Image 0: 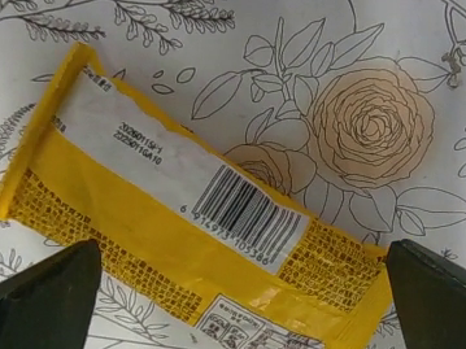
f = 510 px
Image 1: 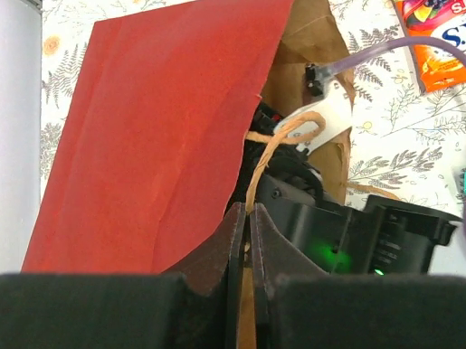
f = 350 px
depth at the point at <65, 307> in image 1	3 cm
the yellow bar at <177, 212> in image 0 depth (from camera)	15 cm
